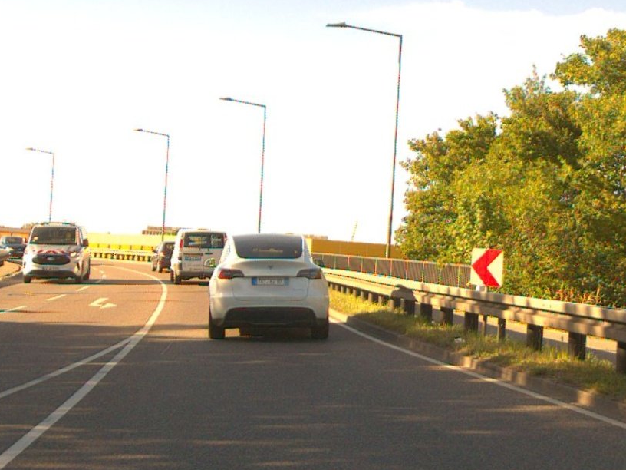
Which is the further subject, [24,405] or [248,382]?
[248,382]

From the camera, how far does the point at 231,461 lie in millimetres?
8775

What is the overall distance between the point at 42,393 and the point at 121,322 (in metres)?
11.1

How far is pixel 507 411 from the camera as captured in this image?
11551mm

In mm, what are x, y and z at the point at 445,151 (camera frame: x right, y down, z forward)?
(4601, -2759, 43138)

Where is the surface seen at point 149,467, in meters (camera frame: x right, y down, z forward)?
(-1.13, 1.53, 8.55)

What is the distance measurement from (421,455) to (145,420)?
2825 millimetres

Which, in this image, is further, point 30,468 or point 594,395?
point 594,395

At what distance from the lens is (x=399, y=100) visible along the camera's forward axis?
1701 inches

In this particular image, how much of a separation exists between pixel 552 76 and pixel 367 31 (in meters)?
7.09

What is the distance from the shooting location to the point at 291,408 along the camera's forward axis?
11.5 m

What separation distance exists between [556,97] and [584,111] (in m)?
5.39

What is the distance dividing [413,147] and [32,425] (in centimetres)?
3416

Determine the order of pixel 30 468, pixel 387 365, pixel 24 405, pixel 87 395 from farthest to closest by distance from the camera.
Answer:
pixel 387 365 → pixel 87 395 → pixel 24 405 → pixel 30 468

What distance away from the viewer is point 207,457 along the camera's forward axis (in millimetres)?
9045

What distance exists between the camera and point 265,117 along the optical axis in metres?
67.6

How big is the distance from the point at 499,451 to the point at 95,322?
15.6 meters

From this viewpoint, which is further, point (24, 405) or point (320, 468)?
point (24, 405)

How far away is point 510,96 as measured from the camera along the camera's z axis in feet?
135

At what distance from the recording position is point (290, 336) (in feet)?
65.9

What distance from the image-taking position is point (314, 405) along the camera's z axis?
11913 mm

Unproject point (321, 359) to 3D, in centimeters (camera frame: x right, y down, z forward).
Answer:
(11, 158, 1640)

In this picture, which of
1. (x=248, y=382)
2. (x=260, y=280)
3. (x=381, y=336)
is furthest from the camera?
(x=381, y=336)
